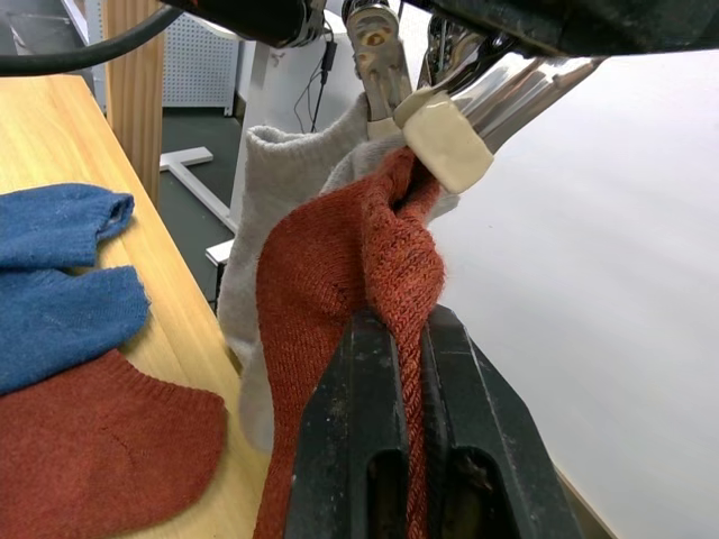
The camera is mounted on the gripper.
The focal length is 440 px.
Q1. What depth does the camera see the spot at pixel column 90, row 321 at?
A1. 0.25 meters, roughly.

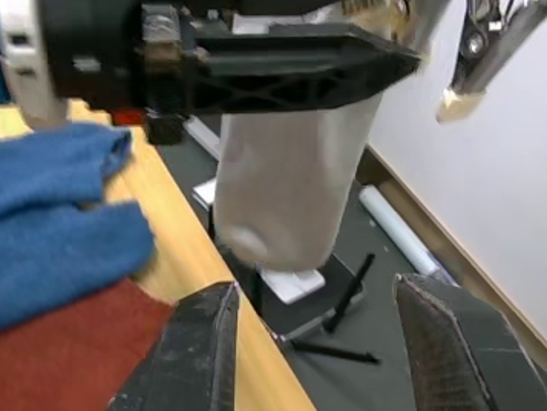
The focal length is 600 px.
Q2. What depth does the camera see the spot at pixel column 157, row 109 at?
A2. 0.18 meters, roughly.

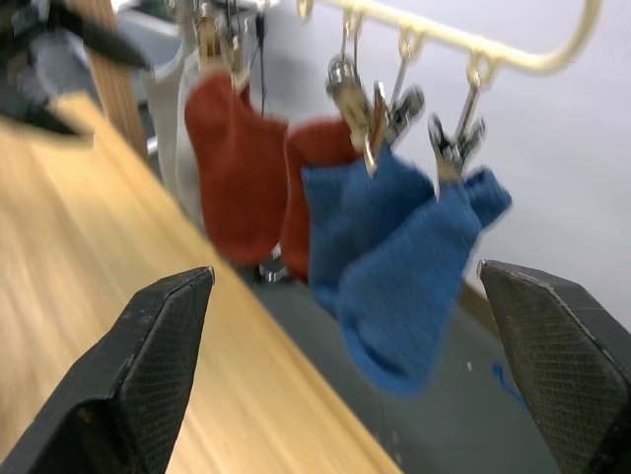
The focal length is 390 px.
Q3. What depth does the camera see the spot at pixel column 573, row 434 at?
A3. 0.07 meters, roughly.

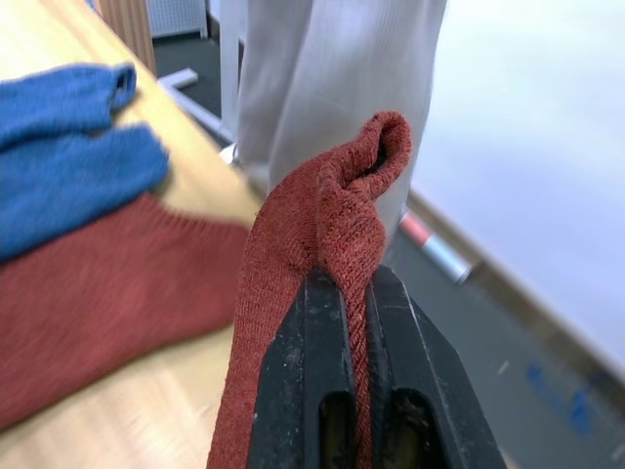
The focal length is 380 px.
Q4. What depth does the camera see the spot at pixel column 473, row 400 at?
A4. 0.06 meters, roughly.

